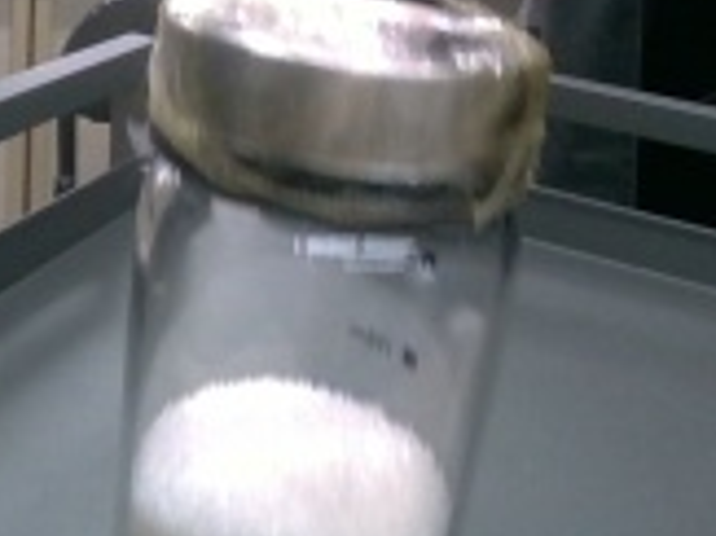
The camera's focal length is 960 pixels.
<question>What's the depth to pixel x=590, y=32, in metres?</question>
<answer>1.517 metres</answer>
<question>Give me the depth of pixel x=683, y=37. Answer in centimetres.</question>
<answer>157.0 centimetres</answer>
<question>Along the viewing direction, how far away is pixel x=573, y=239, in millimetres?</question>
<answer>364 millimetres</answer>
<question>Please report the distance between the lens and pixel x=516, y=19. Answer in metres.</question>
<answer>1.858 metres</answer>
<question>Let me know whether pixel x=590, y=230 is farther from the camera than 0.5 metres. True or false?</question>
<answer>False</answer>
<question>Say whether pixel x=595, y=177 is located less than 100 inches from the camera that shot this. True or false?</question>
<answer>True</answer>
